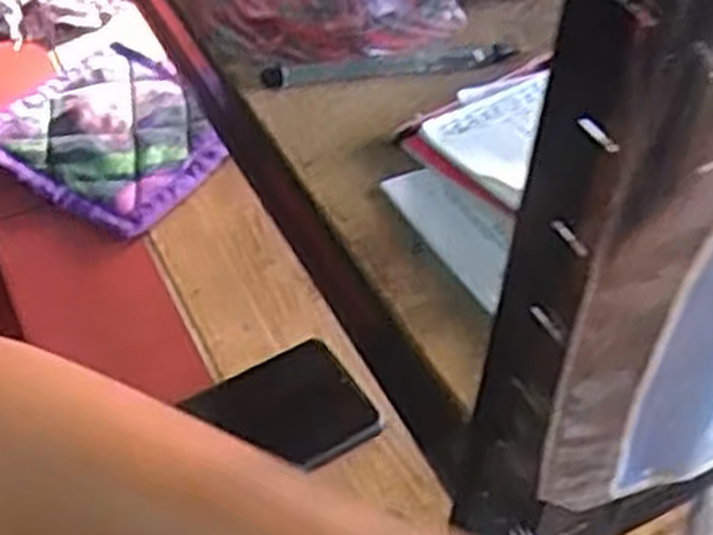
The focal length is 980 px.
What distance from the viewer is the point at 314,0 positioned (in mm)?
460

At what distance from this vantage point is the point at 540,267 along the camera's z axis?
0.254 meters

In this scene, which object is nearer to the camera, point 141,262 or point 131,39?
point 141,262

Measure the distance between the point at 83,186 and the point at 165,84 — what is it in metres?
0.138

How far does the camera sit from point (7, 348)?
0.291 meters

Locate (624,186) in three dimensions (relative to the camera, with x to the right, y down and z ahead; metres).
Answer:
(0.055, -0.017, 0.202)

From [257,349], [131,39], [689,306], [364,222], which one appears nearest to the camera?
[689,306]

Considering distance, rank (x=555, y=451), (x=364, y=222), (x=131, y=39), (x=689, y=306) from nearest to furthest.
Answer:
(x=689, y=306) < (x=555, y=451) < (x=364, y=222) < (x=131, y=39)

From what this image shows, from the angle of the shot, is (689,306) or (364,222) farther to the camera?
(364,222)

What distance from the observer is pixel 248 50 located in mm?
472

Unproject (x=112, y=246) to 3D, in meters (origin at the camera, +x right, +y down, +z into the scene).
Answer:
(-0.174, -0.016, 0.702)

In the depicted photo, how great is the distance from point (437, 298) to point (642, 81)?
0.190m

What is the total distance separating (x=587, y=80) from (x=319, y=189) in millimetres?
213

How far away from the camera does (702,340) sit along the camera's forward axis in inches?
9.54

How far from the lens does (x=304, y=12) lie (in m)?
0.462

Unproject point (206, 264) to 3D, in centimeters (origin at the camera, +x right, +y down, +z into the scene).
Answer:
(-10.5, -0.3, 68.6)

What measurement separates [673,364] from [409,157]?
0.655ft

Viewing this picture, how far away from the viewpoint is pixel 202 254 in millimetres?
691

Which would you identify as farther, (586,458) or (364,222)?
(364,222)

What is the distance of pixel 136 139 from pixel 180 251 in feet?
0.384

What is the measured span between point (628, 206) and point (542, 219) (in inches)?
1.53

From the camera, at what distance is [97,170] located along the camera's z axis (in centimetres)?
72.8

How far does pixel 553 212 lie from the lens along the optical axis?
239 millimetres
